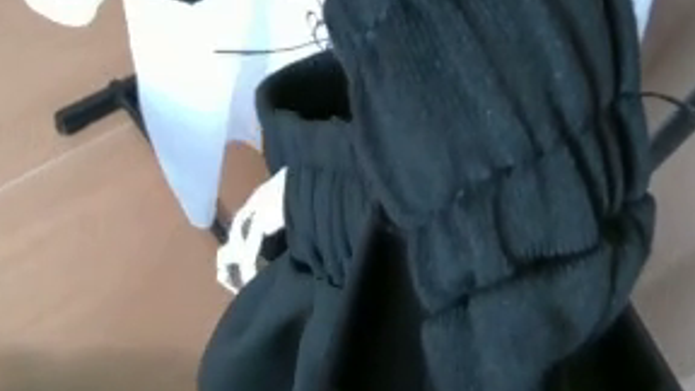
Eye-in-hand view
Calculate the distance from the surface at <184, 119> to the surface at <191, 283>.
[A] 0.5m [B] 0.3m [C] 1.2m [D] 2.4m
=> A
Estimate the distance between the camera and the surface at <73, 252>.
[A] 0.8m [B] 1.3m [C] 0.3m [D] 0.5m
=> B
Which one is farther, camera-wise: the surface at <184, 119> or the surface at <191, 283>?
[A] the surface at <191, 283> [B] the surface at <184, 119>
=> A
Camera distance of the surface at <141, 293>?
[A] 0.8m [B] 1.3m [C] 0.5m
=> B
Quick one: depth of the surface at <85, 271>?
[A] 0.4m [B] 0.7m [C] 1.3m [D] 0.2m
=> C
